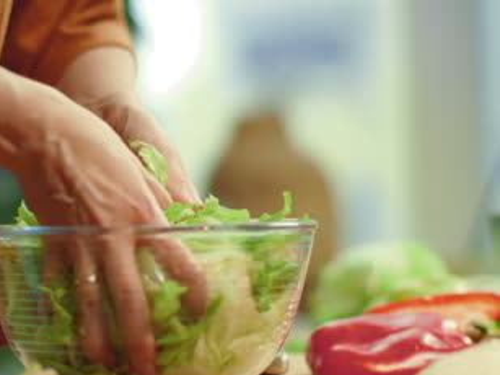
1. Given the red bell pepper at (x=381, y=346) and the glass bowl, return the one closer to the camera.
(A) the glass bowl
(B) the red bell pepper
(A)
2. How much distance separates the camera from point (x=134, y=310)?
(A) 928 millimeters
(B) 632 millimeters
(A)
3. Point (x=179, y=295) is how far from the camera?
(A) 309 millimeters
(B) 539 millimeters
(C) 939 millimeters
(C)
